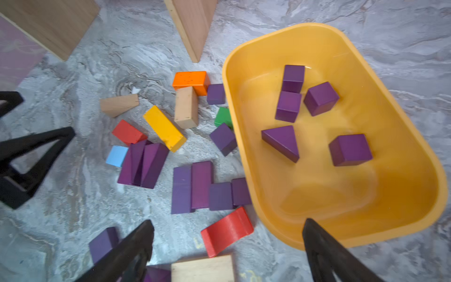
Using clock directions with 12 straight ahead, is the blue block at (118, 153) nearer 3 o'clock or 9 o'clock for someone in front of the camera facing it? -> 3 o'clock
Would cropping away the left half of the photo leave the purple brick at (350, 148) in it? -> Yes
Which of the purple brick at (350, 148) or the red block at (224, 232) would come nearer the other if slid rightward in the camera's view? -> The red block
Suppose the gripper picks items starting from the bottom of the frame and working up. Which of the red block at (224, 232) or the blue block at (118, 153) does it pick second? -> The blue block
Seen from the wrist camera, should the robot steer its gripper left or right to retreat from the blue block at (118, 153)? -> Right
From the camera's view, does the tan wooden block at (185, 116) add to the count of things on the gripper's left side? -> Yes
